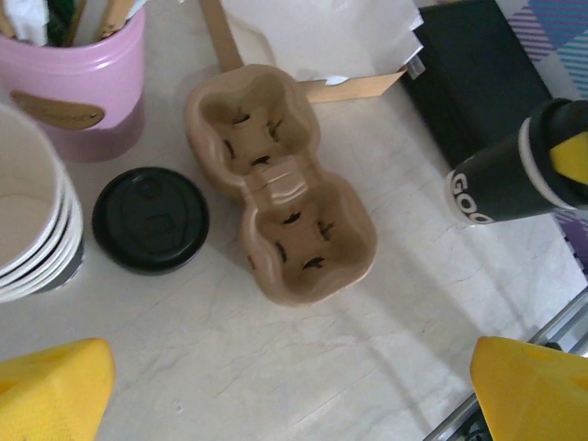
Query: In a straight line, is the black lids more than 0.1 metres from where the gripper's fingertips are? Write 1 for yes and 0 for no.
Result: 1
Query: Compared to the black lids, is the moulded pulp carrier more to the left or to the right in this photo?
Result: right
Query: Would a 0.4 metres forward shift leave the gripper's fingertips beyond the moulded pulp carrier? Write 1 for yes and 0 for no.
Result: 1
